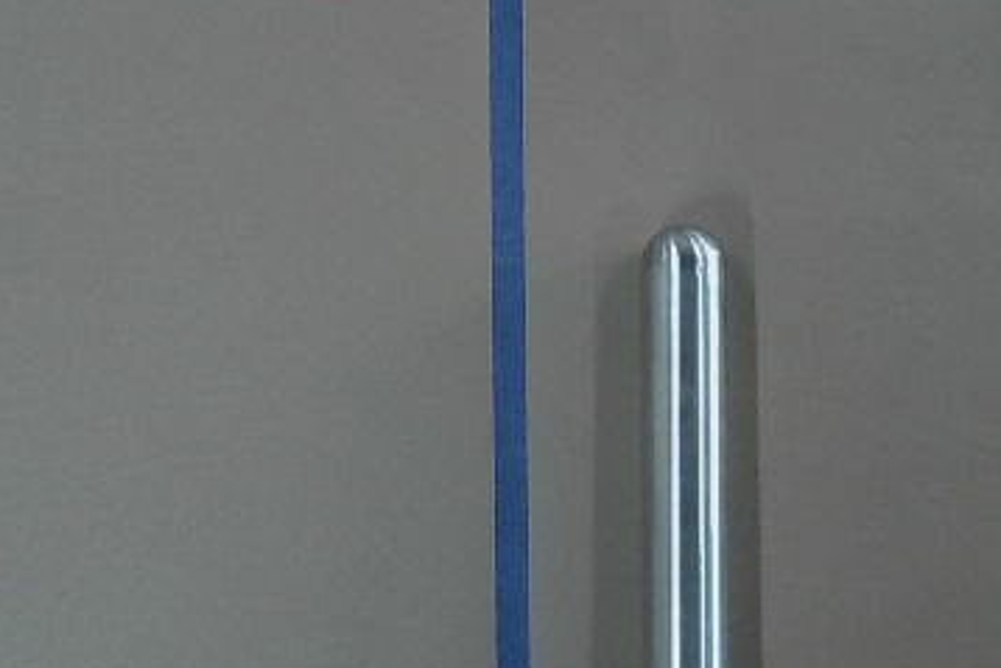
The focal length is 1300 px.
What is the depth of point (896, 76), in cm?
39.3
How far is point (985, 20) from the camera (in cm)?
39.5
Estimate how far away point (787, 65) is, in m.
0.39
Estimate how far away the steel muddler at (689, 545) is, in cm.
37.9
